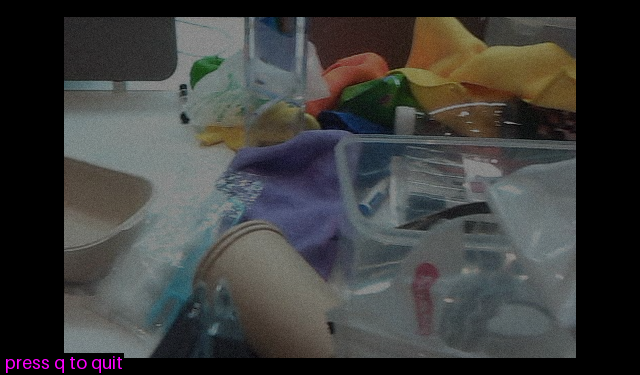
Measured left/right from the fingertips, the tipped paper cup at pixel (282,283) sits 2.2 centimeters to the right.
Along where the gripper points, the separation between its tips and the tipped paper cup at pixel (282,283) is 13.3 centimeters.
